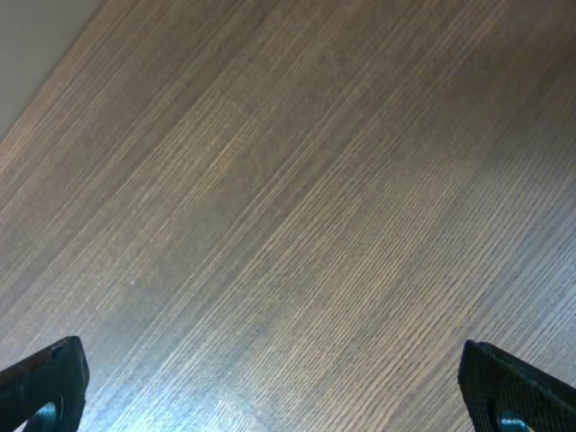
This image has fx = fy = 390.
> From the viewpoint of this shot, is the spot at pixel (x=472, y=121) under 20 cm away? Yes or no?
no
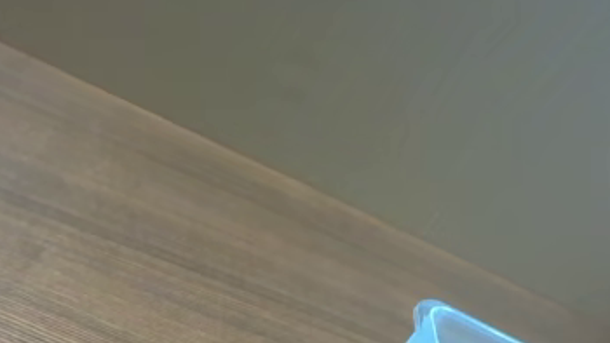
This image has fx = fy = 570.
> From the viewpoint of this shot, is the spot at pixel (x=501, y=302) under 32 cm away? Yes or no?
no
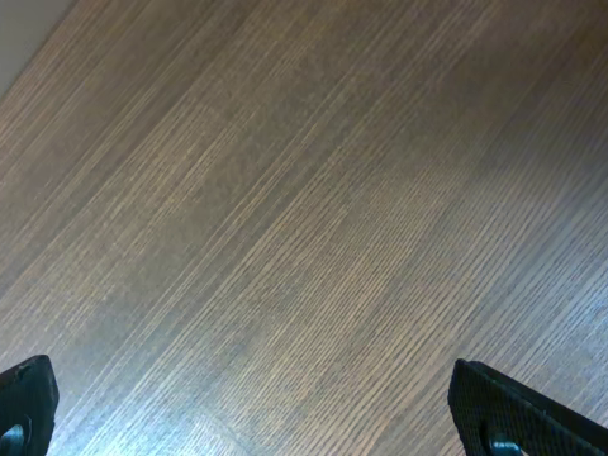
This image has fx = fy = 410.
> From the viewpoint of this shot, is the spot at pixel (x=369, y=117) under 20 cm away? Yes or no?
no
